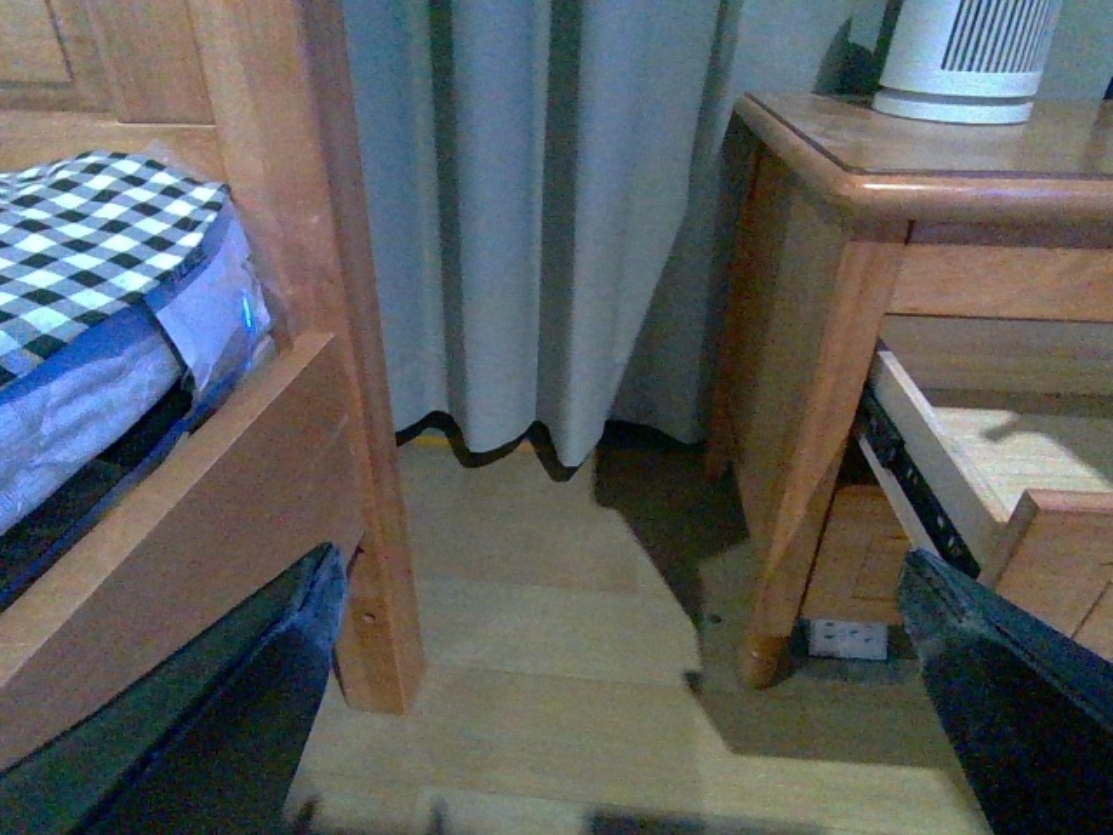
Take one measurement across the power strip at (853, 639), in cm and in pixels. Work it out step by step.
Actual size ≈ 7.7 cm
Edges: (808, 637), (885, 642)
Apparent size = √((885 - 808)² + (642 - 637)²) = 77 px
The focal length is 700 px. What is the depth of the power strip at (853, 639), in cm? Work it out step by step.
Depth = focal length · actual size / apparent size = 700 · 7.7 / 77 = 70.0 cm
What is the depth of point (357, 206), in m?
0.43
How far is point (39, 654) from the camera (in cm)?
21.8
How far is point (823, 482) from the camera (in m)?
0.53
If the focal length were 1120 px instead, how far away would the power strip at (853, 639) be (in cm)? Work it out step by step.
Depth = focal length · actual size / apparent size = 1120 · 7.7 / 77 = 112.0 cm
